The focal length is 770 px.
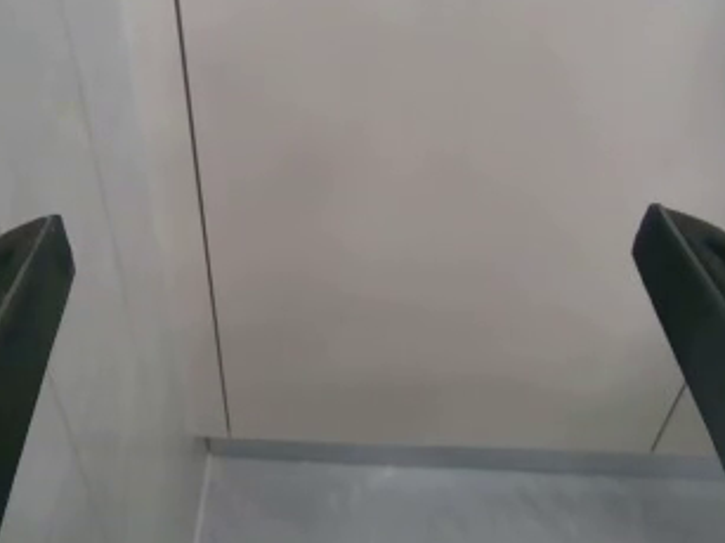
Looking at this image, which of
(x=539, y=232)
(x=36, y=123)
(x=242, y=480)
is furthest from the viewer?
(x=242, y=480)

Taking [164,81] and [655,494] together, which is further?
[655,494]

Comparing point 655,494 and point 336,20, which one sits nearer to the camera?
point 336,20

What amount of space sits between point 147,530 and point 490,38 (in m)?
0.417

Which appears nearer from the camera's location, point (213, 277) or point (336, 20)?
point (336, 20)

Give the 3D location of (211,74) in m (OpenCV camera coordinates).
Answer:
(-0.094, -0.122, 0.466)

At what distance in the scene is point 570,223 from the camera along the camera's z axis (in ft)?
1.835

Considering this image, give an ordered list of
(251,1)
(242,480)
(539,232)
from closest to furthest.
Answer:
(251,1) → (539,232) → (242,480)

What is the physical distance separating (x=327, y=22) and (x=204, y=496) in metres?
0.543

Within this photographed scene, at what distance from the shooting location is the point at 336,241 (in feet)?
1.857

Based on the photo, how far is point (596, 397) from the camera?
703mm

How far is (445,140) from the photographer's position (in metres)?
0.504

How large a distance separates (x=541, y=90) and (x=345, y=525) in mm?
508

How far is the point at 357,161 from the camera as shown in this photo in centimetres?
51.5

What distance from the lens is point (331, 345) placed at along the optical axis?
647 mm

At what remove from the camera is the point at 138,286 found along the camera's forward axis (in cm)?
50.3

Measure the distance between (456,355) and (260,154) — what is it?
0.259 metres

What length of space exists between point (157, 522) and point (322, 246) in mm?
256

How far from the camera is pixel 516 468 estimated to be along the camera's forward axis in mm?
852

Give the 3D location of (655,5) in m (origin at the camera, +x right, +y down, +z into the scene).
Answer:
(0.165, -0.151, 0.444)

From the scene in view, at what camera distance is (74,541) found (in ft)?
1.302

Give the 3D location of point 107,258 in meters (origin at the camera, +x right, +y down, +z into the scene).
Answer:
(-0.148, -0.008, 0.432)

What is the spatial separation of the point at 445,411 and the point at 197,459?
256 mm
